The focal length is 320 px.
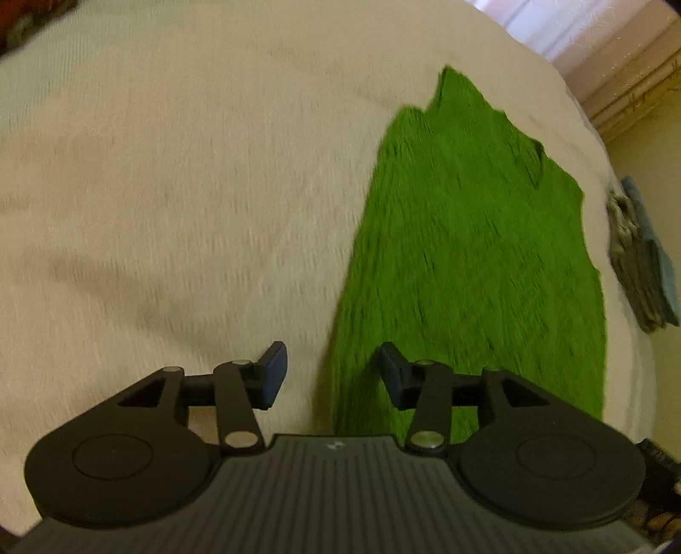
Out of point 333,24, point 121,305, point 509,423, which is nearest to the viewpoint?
point 509,423

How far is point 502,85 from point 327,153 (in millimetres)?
510

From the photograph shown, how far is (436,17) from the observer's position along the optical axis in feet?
1.677

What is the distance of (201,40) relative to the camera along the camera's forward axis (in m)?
0.238

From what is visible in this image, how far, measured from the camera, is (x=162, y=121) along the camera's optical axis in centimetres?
19.2

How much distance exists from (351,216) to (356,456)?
190 mm

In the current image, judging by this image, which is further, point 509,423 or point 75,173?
point 75,173

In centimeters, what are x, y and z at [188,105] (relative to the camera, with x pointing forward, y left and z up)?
(20.5, 11.7, 13.7)

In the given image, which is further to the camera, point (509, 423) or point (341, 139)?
point (341, 139)

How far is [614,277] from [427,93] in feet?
1.677

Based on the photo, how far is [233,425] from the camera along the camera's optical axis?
0.070 metres

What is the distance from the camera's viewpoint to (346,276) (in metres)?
0.213

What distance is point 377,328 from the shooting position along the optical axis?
20.4cm

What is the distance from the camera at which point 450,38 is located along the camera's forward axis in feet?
1.588

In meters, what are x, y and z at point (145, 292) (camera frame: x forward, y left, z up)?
(0.153, 0.105, -0.006)

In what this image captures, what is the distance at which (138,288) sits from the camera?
0.152 meters

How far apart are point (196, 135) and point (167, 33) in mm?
178

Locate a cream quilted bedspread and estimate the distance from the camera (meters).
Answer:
(192, 192), 0.183 meters
